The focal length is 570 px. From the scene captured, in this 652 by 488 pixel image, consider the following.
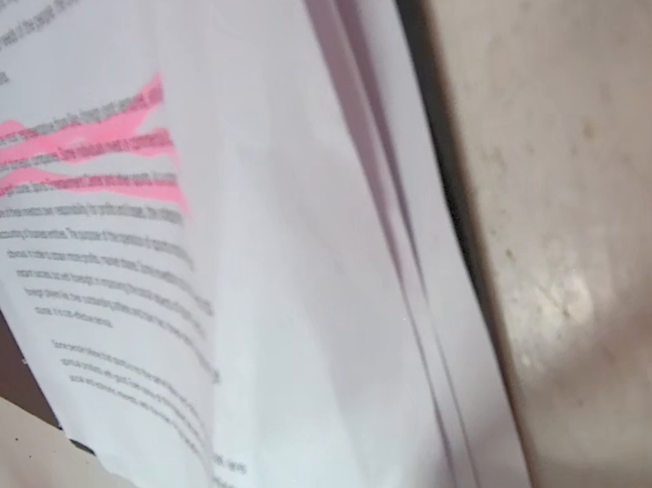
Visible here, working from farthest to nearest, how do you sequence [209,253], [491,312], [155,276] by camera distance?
[155,276], [209,253], [491,312]

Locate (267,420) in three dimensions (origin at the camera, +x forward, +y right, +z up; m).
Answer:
(0.122, -0.011, -0.034)

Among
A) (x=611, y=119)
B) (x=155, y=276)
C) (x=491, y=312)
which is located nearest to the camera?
(x=611, y=119)

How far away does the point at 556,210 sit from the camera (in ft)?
0.211

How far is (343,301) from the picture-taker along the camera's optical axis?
0.093 metres

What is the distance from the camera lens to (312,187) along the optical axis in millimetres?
86

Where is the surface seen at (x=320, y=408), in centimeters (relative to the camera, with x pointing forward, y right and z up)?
(10.9, 0.0, -2.9)

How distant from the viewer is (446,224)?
76 millimetres

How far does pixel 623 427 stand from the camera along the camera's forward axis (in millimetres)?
69

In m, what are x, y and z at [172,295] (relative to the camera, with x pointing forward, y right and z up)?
(0.142, -0.033, -0.011)

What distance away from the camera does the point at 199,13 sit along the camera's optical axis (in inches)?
3.45

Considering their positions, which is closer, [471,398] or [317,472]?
[471,398]

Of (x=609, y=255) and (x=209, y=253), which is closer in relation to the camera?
(x=609, y=255)

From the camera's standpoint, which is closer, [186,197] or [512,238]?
[512,238]

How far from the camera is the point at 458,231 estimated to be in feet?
0.252

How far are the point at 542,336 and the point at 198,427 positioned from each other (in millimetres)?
115

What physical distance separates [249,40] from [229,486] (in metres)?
0.100

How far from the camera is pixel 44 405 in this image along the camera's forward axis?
29.4 cm

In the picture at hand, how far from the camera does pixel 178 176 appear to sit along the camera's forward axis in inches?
4.37

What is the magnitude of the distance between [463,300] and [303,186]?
28 mm

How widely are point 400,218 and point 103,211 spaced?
90mm

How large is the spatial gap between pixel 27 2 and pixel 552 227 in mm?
112

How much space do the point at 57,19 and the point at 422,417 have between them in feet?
0.317
